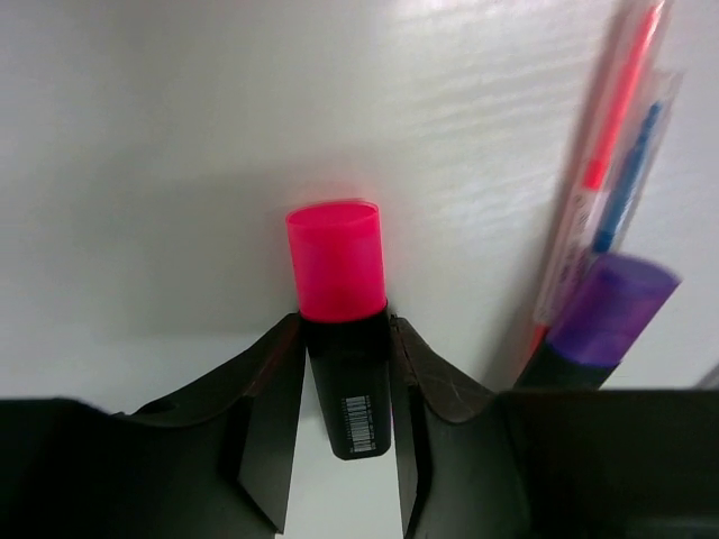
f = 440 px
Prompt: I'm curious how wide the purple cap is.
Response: Close to 0.023m.

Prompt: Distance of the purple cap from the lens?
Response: The depth is 0.127m.

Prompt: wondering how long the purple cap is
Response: It comes to about 0.038m.

